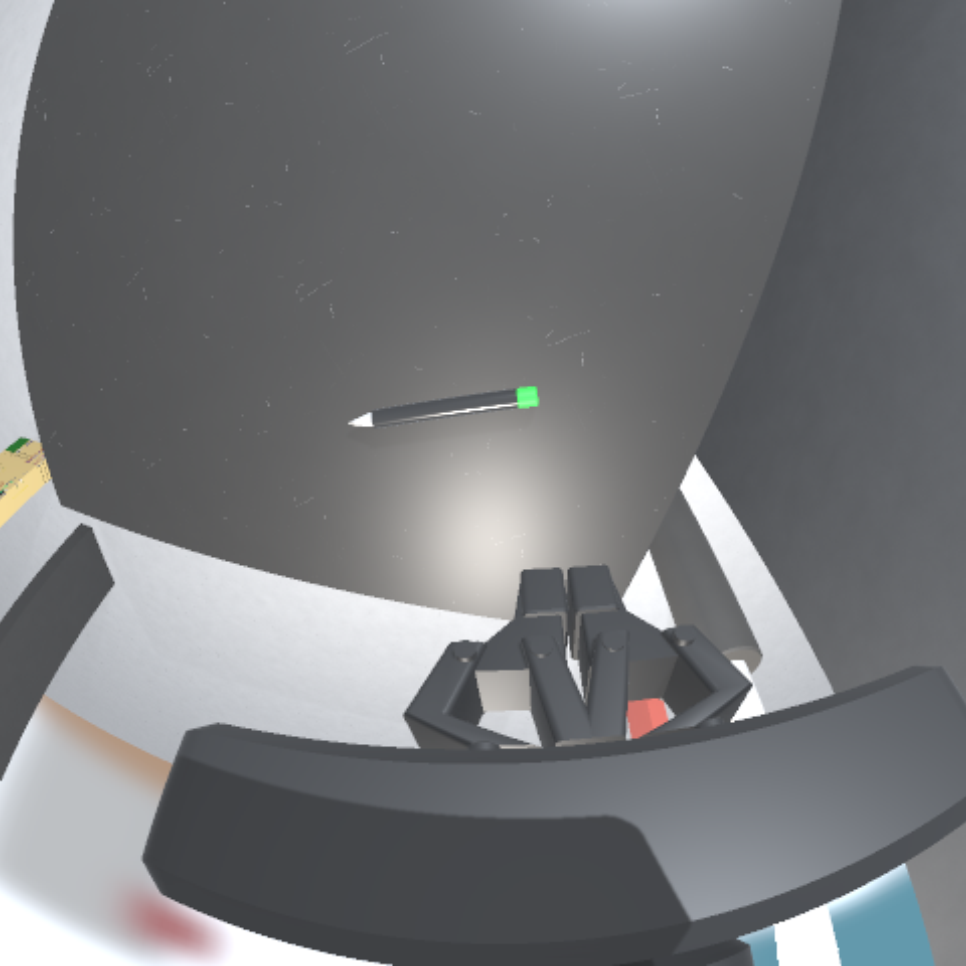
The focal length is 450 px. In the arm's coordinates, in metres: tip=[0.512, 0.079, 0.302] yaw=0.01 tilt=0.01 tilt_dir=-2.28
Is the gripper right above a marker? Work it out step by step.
Marker: pixel (449, 407)
Spot straight below the gripper: (532, 353)
Offset right in the picture: about -0.055 m
Offset up in the picture: about -0.030 m
Picture right, in the arm's axes = (cos(yaw), sin(yaw)) = (cos(0.01), sin(0.01)) = (1.000, 0.010)
Picture up, in the arm's axes = (-sin(yaw), cos(yaw)) = (-0.010, 1.000)
Move = offset right * picture right + offset up * picture up = -0.055 * (1.000, 0.010) + (-0.030) * (-0.010, 1.000) = (-0.055, -0.031) m
Goal = tip + move = (0.512, 0.079) + (-0.055, -0.031) = (0.457, 0.048) m
Length of the move = sqrt((-0.055)^2 + (-0.031)^2) = 0.063 m
Lined up (within 0.02 m)? 0.063 >= 0.02, so no
